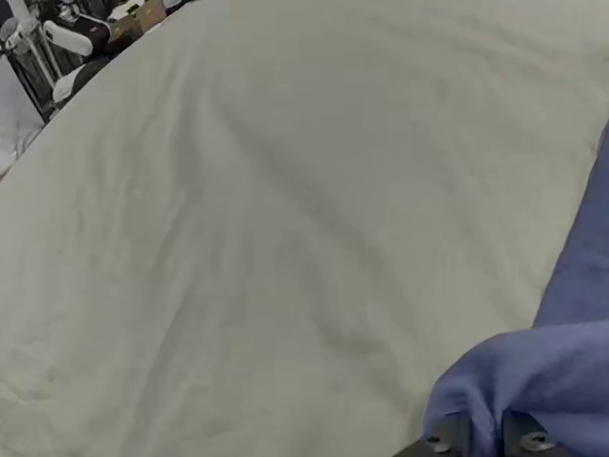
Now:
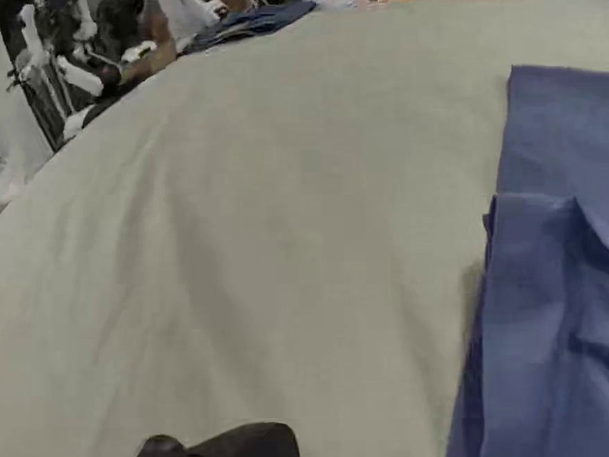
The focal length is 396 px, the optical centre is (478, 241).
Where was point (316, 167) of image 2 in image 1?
[363, 82]
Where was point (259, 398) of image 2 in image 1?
[347, 251]
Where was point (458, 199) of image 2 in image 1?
[495, 103]
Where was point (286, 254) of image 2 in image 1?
[352, 147]
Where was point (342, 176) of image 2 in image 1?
[390, 88]
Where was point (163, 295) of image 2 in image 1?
[233, 190]
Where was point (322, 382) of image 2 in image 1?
[403, 233]
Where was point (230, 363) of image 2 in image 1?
[314, 230]
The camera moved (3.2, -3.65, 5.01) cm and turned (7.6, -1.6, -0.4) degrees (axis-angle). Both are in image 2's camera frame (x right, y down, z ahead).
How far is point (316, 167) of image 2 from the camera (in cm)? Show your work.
Match in image 1: (363, 82)
Lens distortion: too large to triangulate
Depth by eye ≈ 26.8 cm
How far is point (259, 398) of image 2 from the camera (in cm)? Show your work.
Match in image 1: (347, 251)
Lens distortion: too large to triangulate
Depth by eye ≈ 14.5 cm
